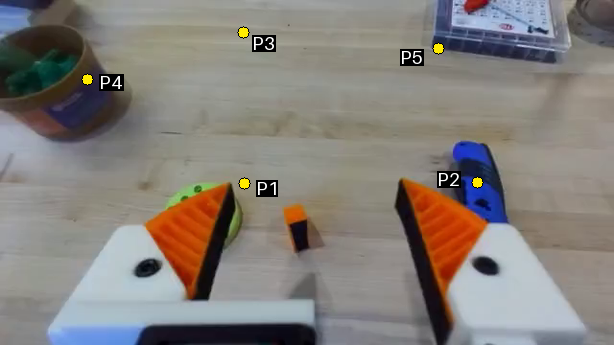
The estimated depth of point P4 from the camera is 44 cm.
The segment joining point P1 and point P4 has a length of 24 cm.
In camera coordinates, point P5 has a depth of 55 cm.
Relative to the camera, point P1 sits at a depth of 45 cm.
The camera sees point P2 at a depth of 39 cm.
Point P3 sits 59 cm from the camera.
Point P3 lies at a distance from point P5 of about 32 cm.
